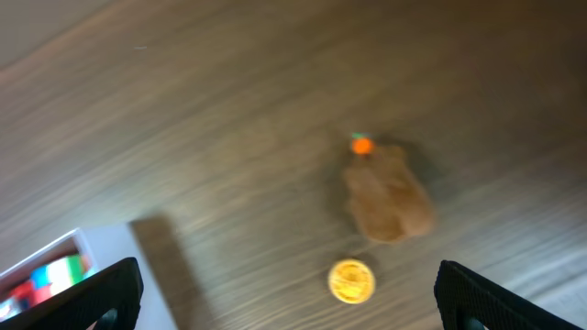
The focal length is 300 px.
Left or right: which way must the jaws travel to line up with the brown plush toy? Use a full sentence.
To reach the brown plush toy, the hand has to go right.
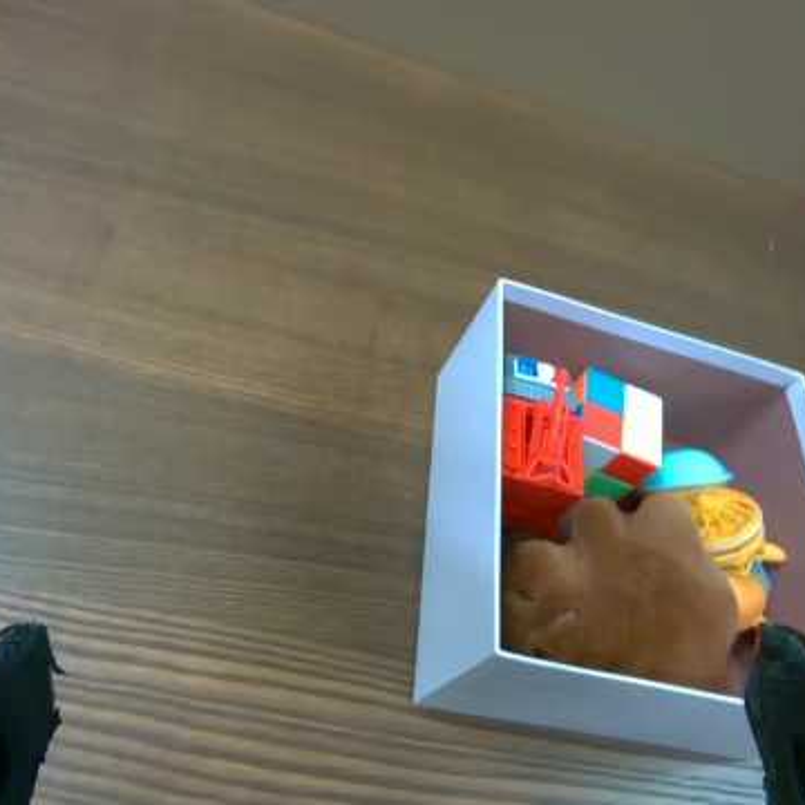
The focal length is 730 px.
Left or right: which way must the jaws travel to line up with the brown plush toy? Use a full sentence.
To reach the brown plush toy, the hand has to go right.
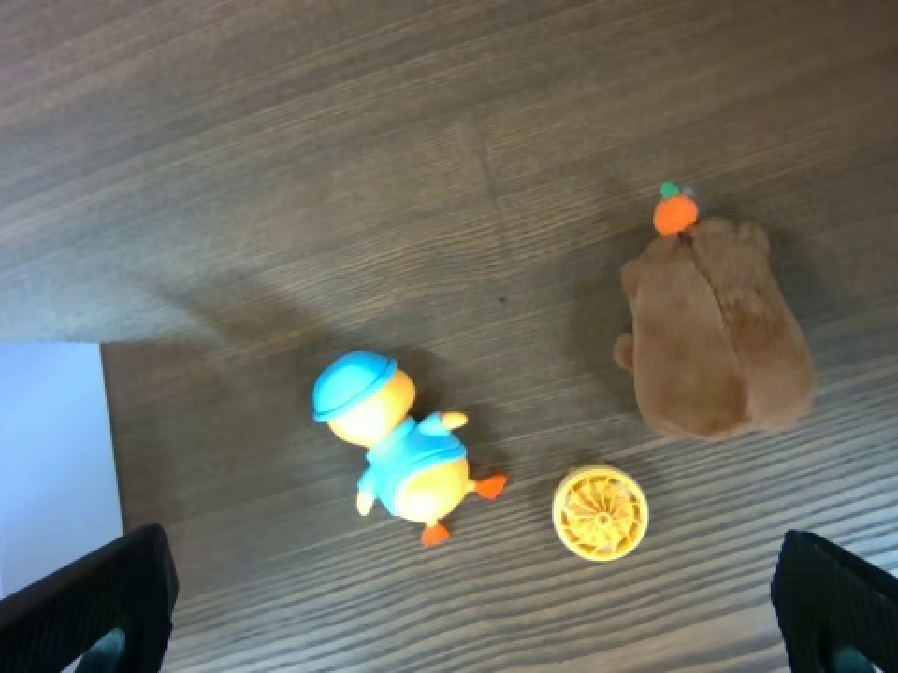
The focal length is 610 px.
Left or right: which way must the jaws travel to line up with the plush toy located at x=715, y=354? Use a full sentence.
To reach the plush toy located at x=715, y=354, the hand has to go right.
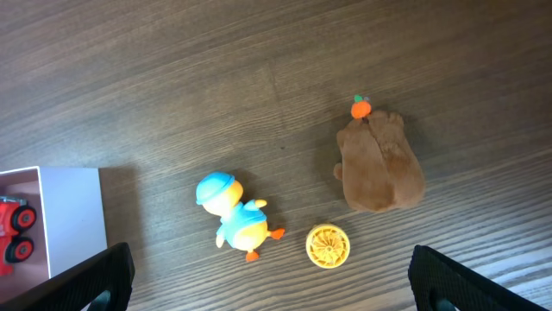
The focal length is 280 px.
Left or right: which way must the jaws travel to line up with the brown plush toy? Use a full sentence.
To reach the brown plush toy, the hand has to go right.
